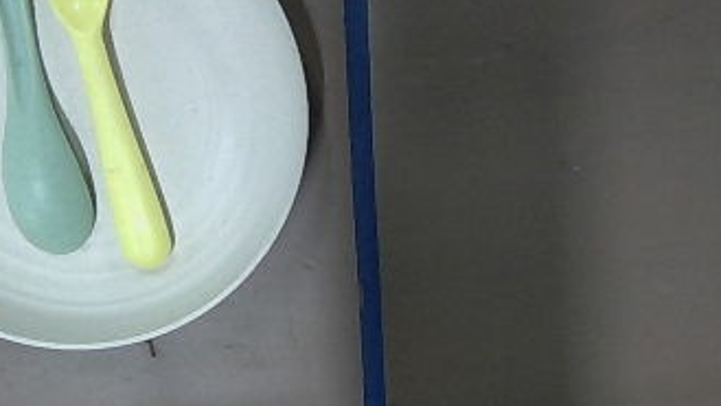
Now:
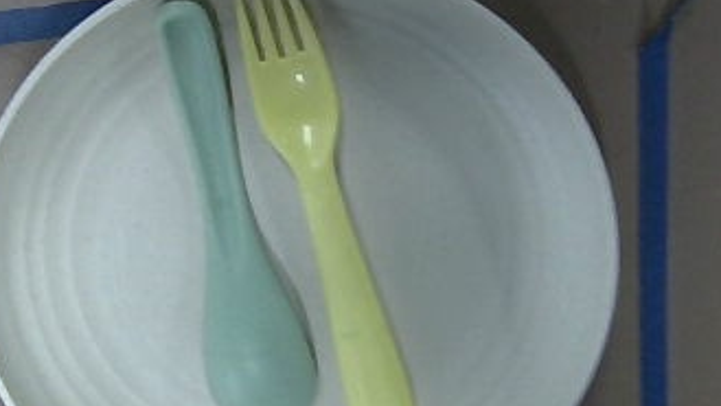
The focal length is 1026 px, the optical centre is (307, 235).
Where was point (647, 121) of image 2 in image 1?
[350, 20]
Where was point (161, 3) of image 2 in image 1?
out of view
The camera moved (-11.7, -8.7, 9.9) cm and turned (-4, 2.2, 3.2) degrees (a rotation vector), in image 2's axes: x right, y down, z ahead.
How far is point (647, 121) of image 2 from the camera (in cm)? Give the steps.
In image 1: (350, 20)
Lens distortion: small
Without the rotation = (350, 20) rotated by (4, -2.2, -3.2) degrees = (297, -57)
Disparity in x = 297 - 647 = -350 px
Pixels from centre = 297 - 307 = -10 px
Depth = (focal length * move right - pixels from centre * move ahead) / disparity = (1026 * (-11.7) - (-10) * 9.9) / (-350) = (-12004.2 - (-99)) / (-350) = -11905.2 / (-350) = 34.0 cm
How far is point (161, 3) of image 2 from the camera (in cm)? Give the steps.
In image 1: out of view, so can't triangulate
Depth: about 29.8 cm
